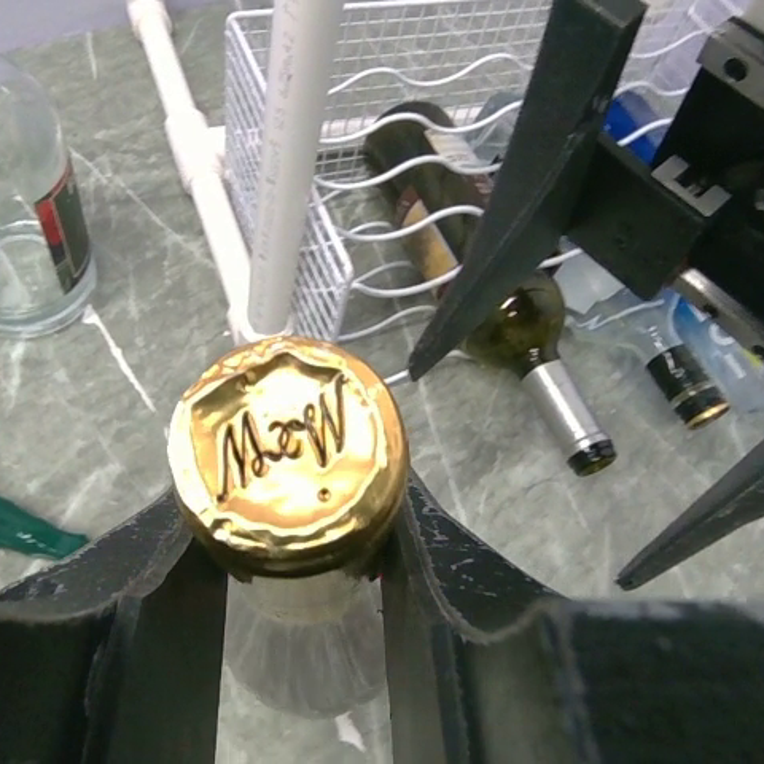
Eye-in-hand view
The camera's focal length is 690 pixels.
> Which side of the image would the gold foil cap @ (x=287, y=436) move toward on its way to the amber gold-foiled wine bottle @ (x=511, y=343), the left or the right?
right
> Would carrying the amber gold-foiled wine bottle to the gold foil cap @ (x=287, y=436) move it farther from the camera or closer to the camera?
closer
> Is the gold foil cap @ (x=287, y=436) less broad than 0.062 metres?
yes
